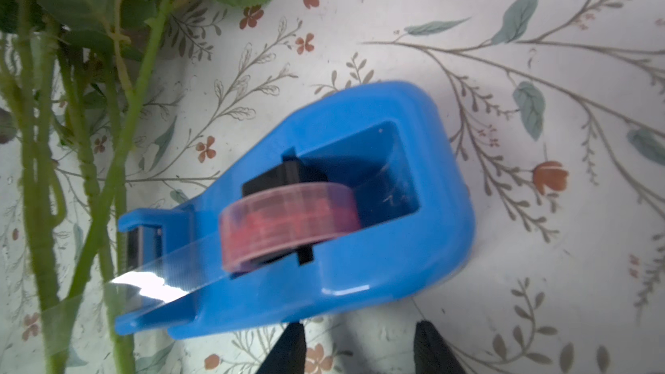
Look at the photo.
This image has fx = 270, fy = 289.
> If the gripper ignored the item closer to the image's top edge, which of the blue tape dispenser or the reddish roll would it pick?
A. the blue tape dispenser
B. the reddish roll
B.
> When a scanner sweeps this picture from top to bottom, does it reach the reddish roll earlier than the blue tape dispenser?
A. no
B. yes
A.
